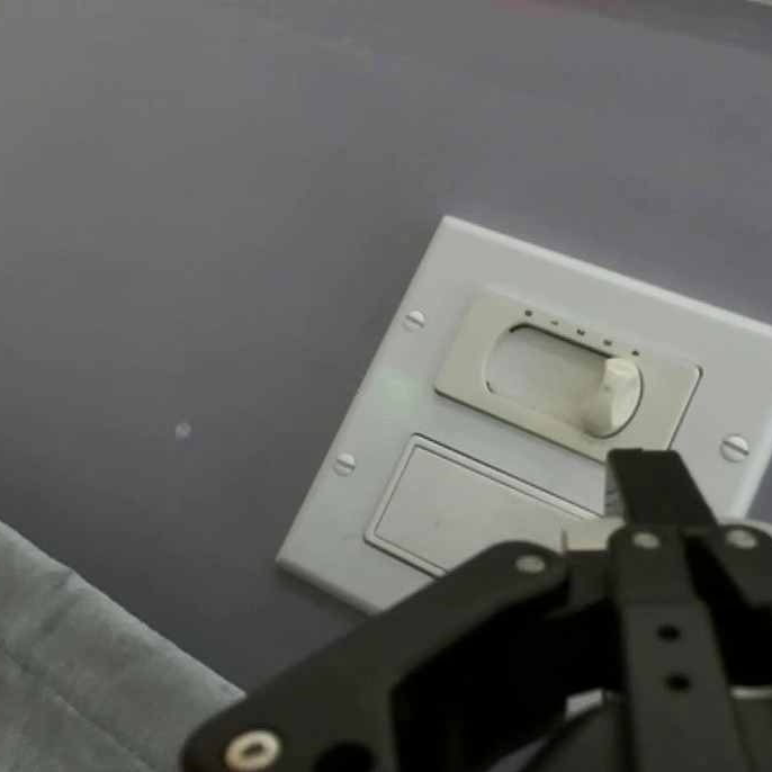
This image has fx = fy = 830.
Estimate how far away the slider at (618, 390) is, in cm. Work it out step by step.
Actual span ≈ 2.2 cm
Edges: (597, 437), (632, 360)
Span in pixels = √((632 - 597)² + (437 - 360)²) = 85 px
Distance = focal length · actual span / span in pixels = 830 · 2.2 / 85 = 21.5 cm
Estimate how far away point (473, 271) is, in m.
0.237
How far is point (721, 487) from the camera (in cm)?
20.4
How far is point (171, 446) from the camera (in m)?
0.256
